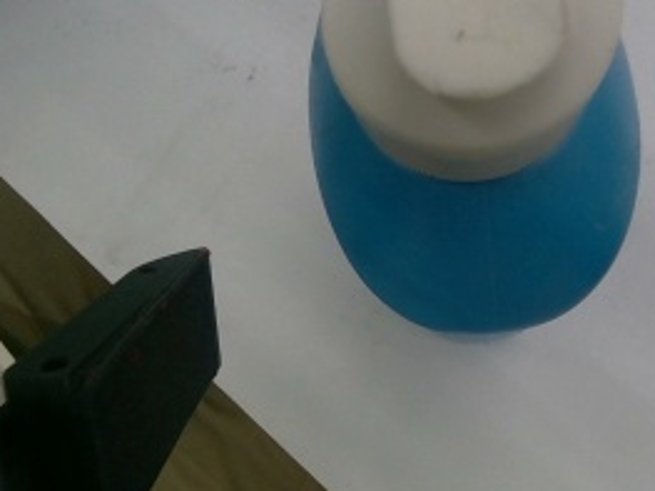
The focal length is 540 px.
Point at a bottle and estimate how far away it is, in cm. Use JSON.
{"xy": [476, 118], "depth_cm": 5.2}
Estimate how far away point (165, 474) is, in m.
0.321
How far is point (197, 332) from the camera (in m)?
0.089
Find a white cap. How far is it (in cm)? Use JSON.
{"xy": [471, 26], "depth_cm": 4.7}
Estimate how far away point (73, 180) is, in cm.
27.4
